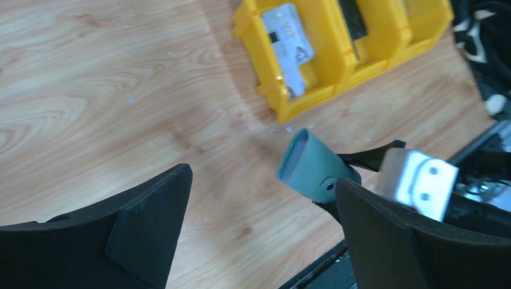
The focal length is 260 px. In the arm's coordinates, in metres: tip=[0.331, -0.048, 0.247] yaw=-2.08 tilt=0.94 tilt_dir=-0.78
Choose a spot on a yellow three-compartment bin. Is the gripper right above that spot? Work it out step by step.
Yellow three-compartment bin: pixel (348, 57)
Where the gripper would land: (205, 162)
Offset right in the image ≈ 0.186 m
Offset up in the image ≈ 0.152 m
Image right, in the arm's axes = (cos(yaw), sin(yaw)) = (cos(-2.08), sin(-2.08)) = (-0.487, -0.873)
Image up, in the arm's axes = (-sin(yaw), cos(yaw)) = (0.873, -0.487)
Move = offset right × image right + offset up × image up = 0.186 × (-0.487, -0.873) + 0.152 × (0.873, -0.487) = (0.042, -0.236) m
New position = tip + move = (0.331, -0.048) + (0.042, -0.236) = (0.373, -0.284) m
Distance to move = √(0.042² + (-0.236)²) = 0.240 m
Lined up (within 0.02 m)? 0.240 ≥ 0.02, so no
